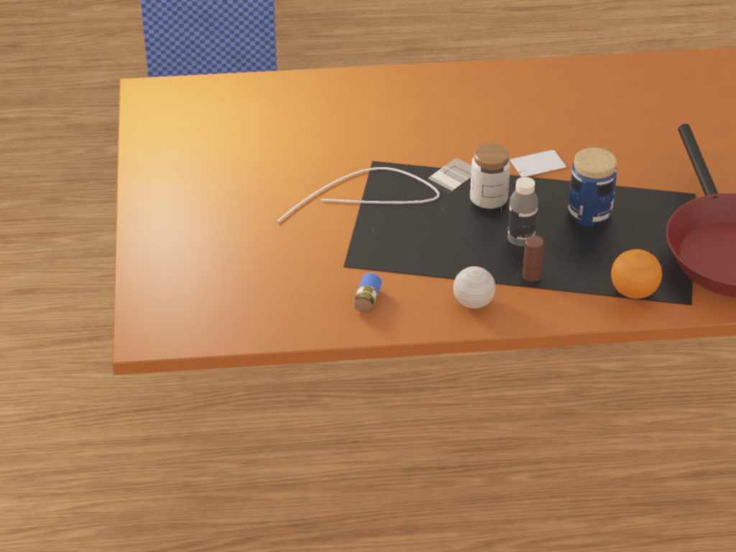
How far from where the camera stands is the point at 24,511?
3.552m

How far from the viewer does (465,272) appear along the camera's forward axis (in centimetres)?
270.7

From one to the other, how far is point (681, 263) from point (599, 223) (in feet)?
0.582

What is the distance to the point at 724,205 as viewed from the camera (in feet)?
9.476

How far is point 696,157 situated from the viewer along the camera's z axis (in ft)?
9.639

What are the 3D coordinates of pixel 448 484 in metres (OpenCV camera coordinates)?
(0.171, 0.442, 3.609)

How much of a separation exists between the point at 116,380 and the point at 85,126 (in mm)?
991

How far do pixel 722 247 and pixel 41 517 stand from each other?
1.548 m

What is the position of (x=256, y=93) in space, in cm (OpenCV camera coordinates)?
(-20.9, -34.2, 319.0)

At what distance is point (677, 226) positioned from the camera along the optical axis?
2.848 meters

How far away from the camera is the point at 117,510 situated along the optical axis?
3.554m

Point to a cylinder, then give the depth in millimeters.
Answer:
[532,258], 2750 millimeters

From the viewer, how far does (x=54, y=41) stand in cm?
489.0

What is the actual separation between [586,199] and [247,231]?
57.1cm

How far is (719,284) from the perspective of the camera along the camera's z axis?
272.6cm

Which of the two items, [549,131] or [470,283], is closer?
[470,283]

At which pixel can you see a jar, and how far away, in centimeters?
(592, 187), 282.7 centimeters

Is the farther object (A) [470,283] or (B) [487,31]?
(B) [487,31]

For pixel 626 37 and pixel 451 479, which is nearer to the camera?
pixel 451 479
